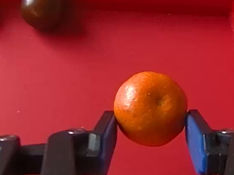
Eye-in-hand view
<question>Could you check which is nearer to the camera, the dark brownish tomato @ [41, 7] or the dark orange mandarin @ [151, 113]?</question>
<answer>The dark orange mandarin.</answer>
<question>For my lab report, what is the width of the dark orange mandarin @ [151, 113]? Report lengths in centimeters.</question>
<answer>3.4 centimeters.</answer>
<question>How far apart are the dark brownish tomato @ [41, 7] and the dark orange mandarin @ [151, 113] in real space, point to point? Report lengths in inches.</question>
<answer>6.5 inches.</answer>
